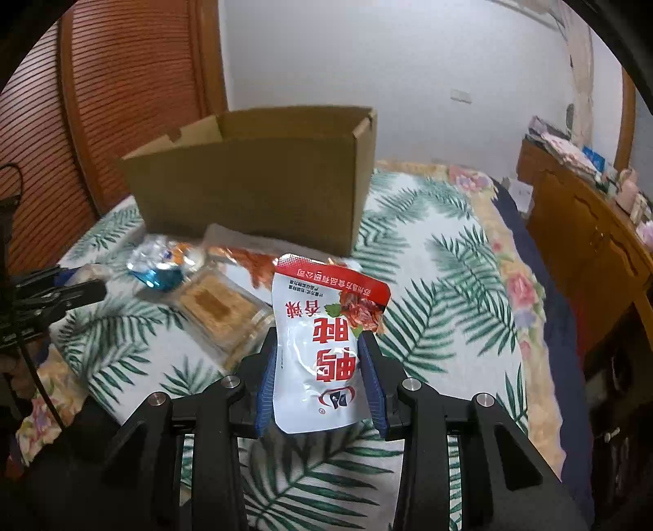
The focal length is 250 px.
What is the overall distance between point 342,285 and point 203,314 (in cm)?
12.3

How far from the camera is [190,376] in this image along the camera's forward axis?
0.530 ft

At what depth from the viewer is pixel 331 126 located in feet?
1.194

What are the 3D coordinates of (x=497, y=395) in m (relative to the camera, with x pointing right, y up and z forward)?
(0.134, -0.094, 0.137)

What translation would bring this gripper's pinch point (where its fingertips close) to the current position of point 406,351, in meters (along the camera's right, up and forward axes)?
(0.065, -0.024, 0.047)

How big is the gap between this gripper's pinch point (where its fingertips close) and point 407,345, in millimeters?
86

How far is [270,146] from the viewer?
0.606 ft

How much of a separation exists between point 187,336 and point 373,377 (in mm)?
172

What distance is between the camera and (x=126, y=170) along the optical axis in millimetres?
240

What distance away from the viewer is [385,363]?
0.088 metres

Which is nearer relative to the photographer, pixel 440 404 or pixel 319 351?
pixel 440 404

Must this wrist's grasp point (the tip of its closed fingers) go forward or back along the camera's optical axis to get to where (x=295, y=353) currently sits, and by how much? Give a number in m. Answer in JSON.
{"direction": "back", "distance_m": 0.023}

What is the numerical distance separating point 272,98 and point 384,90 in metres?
0.928

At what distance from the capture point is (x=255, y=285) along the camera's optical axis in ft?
0.714

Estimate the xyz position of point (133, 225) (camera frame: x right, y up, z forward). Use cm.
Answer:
(-31.8, 7.8, 33.7)

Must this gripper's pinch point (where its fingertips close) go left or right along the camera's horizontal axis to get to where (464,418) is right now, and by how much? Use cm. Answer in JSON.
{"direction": "right", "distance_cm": 4.3}

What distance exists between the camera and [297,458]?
0.121 m

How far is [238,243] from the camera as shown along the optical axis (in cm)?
24.7

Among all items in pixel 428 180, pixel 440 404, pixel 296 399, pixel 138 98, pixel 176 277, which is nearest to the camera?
pixel 440 404

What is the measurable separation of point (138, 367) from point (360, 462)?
187 millimetres

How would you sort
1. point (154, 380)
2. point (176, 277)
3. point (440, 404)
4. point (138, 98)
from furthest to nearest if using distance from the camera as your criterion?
point (138, 98)
point (176, 277)
point (154, 380)
point (440, 404)

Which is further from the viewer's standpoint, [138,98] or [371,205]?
[138,98]

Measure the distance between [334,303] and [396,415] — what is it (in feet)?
0.220

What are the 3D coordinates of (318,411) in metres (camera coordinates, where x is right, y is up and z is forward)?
(0.000, -0.059, 0.094)

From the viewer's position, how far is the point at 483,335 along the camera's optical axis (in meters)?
0.178

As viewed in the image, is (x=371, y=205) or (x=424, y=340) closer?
(x=424, y=340)

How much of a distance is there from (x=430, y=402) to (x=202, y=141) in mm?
482
